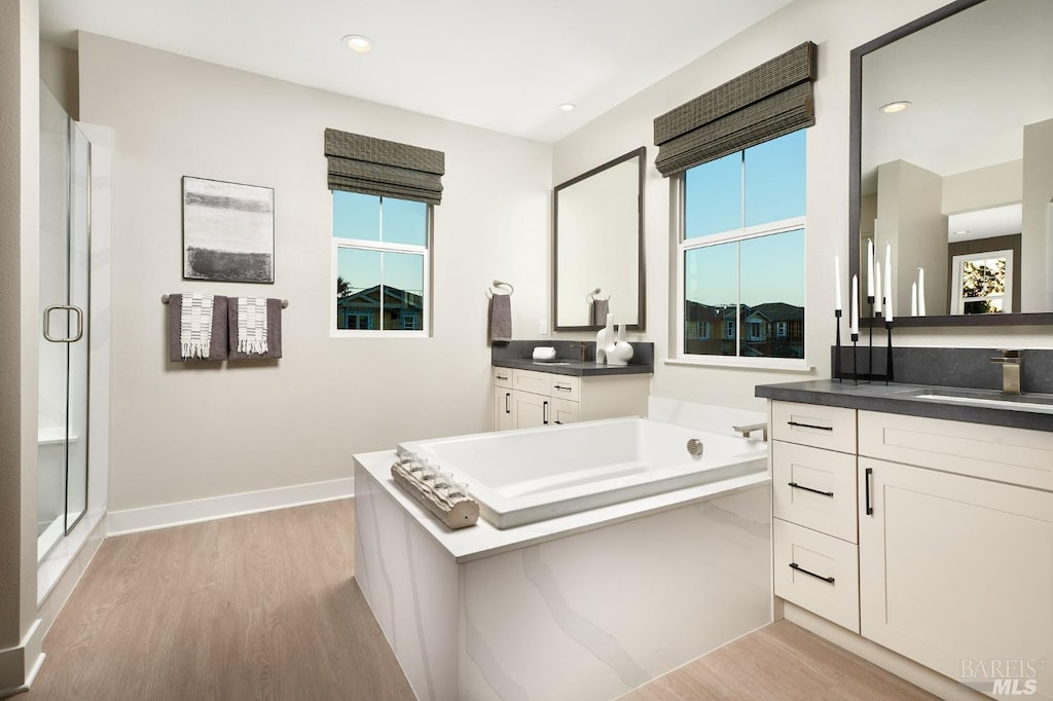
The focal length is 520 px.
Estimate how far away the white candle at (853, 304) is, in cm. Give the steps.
Opposite edges: (854, 275), (854, 341)
Physical span ≈ 27.6 cm
Apparent span = 341 − 275 = 66 px
Depth = focal length × physical span ÷ apparent span = 520 × 27.6 ÷ 66 = 217.5 cm
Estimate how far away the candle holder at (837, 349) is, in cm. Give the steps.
Opposite edges: (838, 309), (838, 379)
Physical span ≈ 29.1 cm
Apparent span = 379 − 309 = 70 px
Depth = focal length × physical span ÷ apparent span = 520 × 29.1 ÷ 70 = 216.2 cm
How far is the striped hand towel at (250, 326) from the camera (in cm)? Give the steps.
Opposite edges: (252, 298), (251, 355)
Physical span ≈ 34.0 cm
Apparent span = √((252 − 251)² + (355 − 298)²) = 57 px
Depth = focal length × physical span ÷ apparent span = 520 × 34.0 ÷ 57 = 310.2 cm
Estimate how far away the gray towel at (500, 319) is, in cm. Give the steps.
Opposite edges: (500, 294), (500, 344)
Physical span ≈ 37.5 cm
Apparent span = 344 − 294 = 50 px
Depth = focal length × physical span ÷ apparent span = 520 × 37.5 ÷ 50 = 390.0 cm
